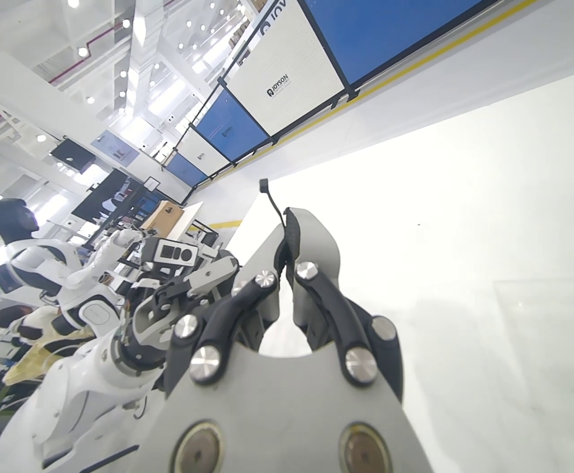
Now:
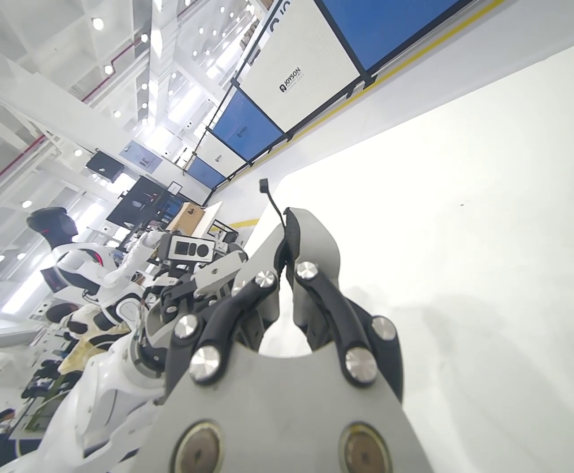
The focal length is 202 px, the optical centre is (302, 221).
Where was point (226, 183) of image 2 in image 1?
[208, 182]
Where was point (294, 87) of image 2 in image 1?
[282, 93]
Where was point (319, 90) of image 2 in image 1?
[306, 98]
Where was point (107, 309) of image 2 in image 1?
[69, 312]
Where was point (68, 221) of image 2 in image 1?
[28, 215]
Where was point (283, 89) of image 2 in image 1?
[270, 94]
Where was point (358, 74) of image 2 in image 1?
[342, 87]
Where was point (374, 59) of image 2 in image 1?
[358, 75]
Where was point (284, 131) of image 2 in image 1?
[270, 134]
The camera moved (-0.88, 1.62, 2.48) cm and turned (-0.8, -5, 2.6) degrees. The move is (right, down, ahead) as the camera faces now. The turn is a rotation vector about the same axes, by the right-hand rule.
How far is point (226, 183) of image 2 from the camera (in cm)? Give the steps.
In image 1: (208, 182)
Lens distortion: small
With the camera's turn undone = (208, 182) rotated by (0.8, 5, -2.6) degrees = (227, 184)
Disparity in x = 227 - 226 = 1 px, too small to triangulate
Depth ≈ 459.3 cm
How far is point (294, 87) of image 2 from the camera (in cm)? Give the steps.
In image 1: (282, 93)
Lens distortion: small
With the camera's turn undone = (282, 93) rotated by (0.8, 5, -2.6) degrees = (294, 90)
Disparity in y = 90 - 87 = 3 px, too small to triangulate
Depth ≈ 227.1 cm
